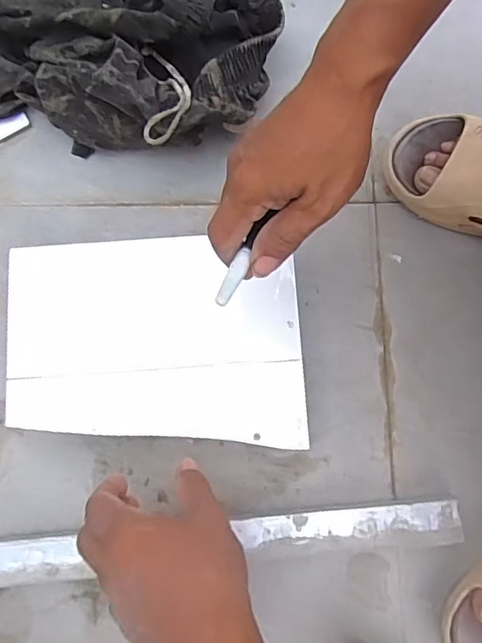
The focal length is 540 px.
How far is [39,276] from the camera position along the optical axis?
1.554 ft

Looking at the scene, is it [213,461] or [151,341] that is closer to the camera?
[151,341]

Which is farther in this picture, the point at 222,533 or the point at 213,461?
the point at 213,461

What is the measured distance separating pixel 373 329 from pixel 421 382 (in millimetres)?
65

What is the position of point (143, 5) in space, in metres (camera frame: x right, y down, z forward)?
(-0.091, -0.296, 0.463)

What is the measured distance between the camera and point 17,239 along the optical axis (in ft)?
1.747

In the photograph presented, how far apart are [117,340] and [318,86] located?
11.19 inches

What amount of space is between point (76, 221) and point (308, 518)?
35.0 cm

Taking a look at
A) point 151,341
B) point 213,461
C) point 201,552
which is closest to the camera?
point 201,552

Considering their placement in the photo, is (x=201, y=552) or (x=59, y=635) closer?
(x=201, y=552)

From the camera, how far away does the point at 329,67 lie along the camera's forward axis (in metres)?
0.273

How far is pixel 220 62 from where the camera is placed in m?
0.473

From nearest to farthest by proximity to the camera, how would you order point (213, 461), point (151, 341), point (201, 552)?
point (201, 552) → point (151, 341) → point (213, 461)

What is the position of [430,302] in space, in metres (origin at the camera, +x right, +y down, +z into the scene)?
(0.185, -0.021, 0.525)

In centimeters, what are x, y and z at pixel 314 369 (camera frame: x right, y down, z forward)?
(7.0, 4.2, 52.2)

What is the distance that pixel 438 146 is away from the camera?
50.2 cm

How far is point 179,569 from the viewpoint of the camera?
1.076 ft

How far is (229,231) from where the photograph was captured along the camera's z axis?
319 mm

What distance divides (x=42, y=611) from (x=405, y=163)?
516 millimetres

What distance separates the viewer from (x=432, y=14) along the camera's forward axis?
0.261m

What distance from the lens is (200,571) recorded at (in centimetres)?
32.6

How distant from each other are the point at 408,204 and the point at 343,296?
0.110m

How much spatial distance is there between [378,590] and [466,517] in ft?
0.326
